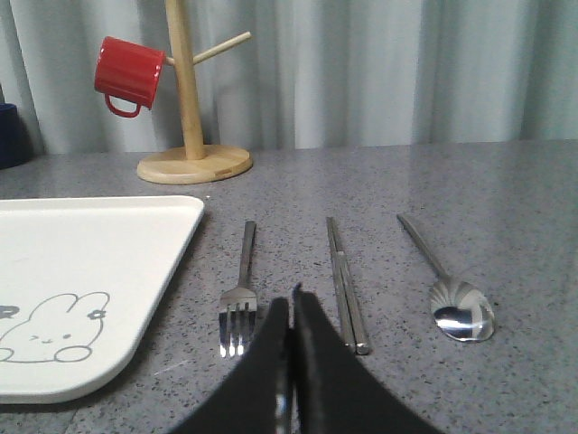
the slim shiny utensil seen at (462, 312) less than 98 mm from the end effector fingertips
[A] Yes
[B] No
B
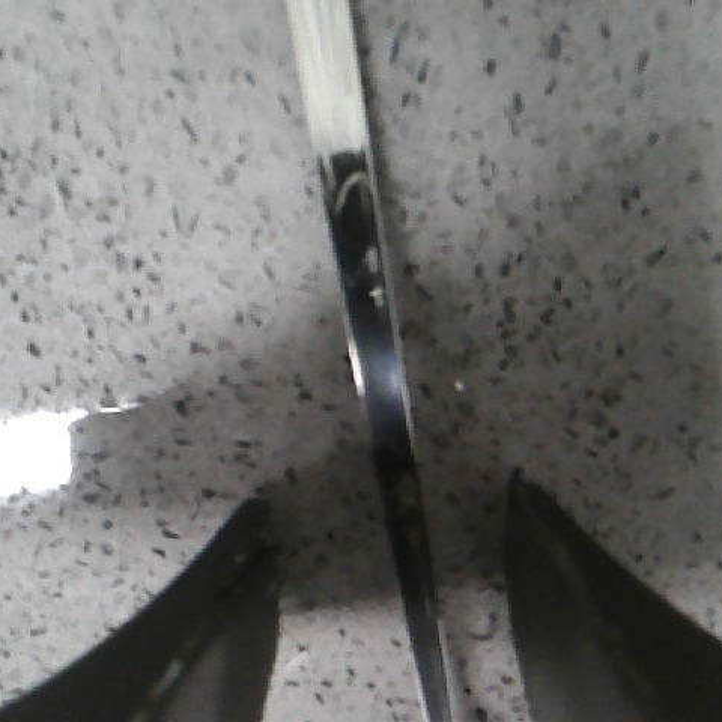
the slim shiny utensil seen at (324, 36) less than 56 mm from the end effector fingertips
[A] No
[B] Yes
A
